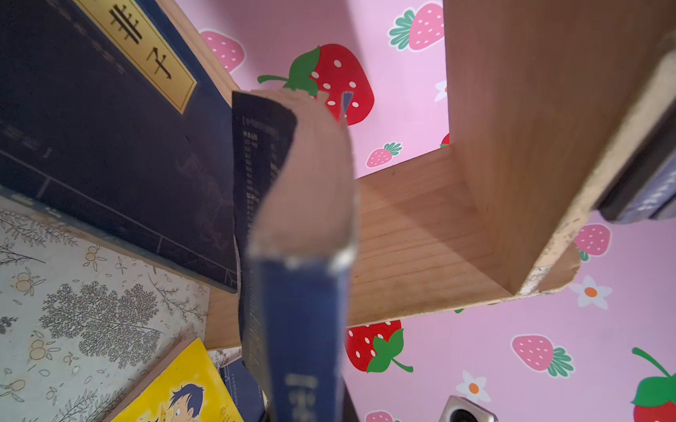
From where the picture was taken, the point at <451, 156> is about 378 mm away.
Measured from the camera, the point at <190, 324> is 378 mm away.
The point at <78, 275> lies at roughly 261 mm from the camera.
